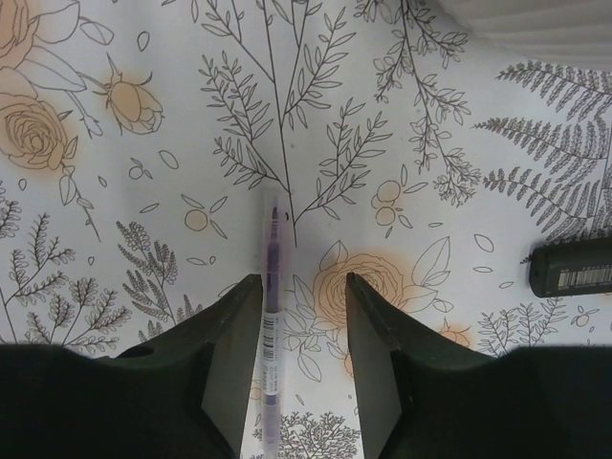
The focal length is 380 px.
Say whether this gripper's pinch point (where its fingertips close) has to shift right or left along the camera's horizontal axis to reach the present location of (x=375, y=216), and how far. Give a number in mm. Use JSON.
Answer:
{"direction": "right", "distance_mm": 29}

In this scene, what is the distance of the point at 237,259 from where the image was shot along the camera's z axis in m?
0.158

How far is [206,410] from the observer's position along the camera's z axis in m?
0.068

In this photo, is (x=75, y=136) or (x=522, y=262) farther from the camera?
(x=522, y=262)

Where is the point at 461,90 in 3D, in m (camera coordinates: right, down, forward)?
(0.055, -0.051, 0.133)

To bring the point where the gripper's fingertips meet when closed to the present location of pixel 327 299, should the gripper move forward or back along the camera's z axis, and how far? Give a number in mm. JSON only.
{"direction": "forward", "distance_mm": 19}

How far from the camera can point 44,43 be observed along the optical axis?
121mm

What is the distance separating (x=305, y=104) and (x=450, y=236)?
0.081 metres

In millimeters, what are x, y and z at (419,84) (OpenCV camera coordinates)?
(40, -52, 132)

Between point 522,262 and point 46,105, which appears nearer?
point 46,105

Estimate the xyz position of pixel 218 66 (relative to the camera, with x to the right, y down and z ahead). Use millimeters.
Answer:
(-30, -56, 126)

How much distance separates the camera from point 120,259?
15.5 centimetres

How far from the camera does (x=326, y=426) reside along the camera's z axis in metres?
0.204

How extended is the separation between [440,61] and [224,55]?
0.242ft

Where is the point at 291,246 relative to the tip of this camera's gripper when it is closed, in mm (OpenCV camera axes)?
(-5, -14, 7)

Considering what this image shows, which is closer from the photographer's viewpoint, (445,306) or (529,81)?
(529,81)

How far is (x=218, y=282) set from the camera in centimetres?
16.2

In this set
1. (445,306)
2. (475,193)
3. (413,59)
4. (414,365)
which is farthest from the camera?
(445,306)

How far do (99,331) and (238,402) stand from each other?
0.103m

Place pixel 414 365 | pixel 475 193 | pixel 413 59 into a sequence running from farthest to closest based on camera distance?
1. pixel 475 193
2. pixel 413 59
3. pixel 414 365

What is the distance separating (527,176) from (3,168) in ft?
0.656

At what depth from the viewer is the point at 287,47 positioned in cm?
12.5

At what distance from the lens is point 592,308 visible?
7.00 inches

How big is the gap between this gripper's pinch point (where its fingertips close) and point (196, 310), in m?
0.053

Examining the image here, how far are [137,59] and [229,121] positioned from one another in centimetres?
3.6

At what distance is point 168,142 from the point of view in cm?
13.6

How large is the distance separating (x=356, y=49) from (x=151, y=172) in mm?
86
